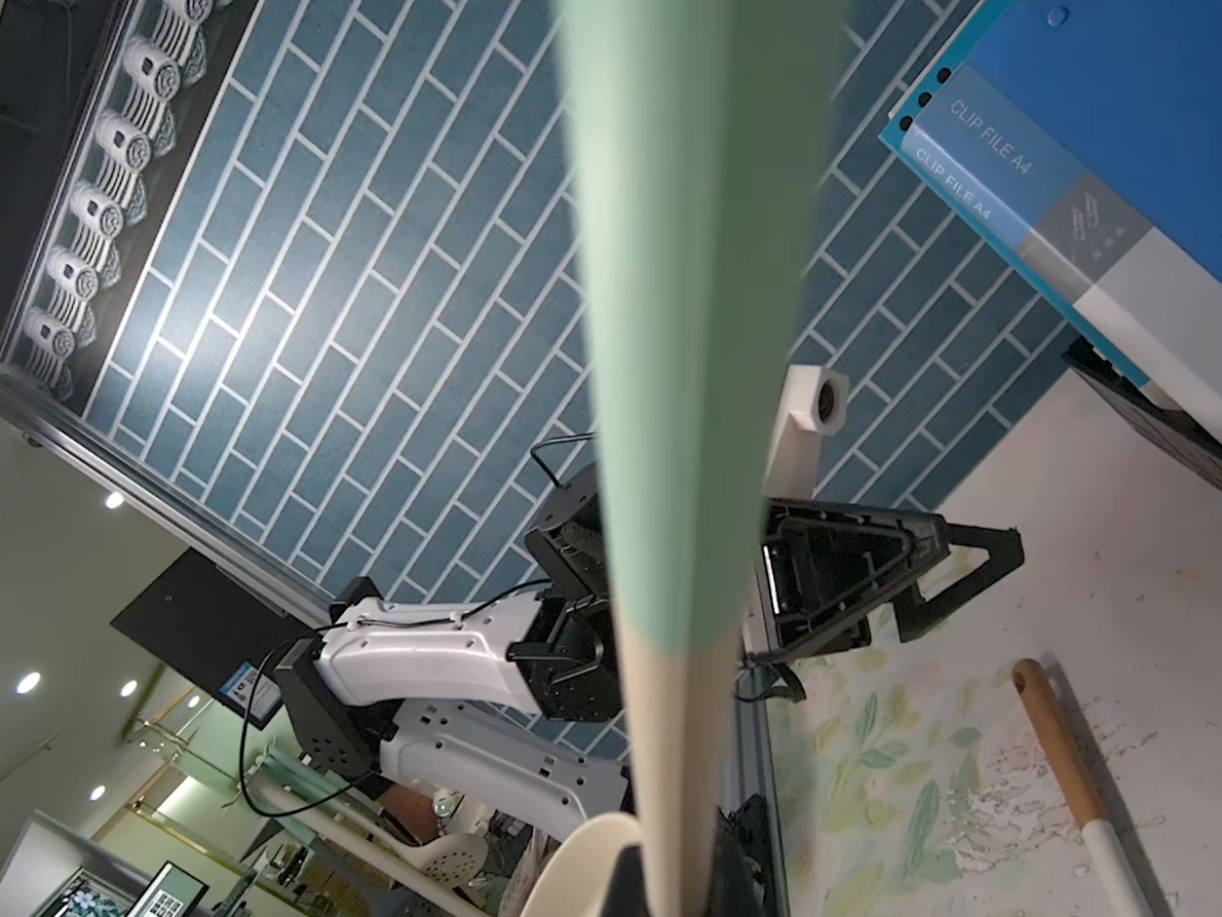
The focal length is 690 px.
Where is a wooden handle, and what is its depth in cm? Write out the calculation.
Location: (1066, 763)
Endpoints: (1021, 660), (1092, 820)
Size in the image = √((1092 - 1021)² + (820 - 660)²) = 175 px
Actual size ≈ 10.6 cm
Distance from the camera = focal length × actual size / size in the image = 690 × 10.6 / 175 = 41.8 cm
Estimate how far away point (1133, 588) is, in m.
0.458
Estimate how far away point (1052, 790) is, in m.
0.422
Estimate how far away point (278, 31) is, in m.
0.668
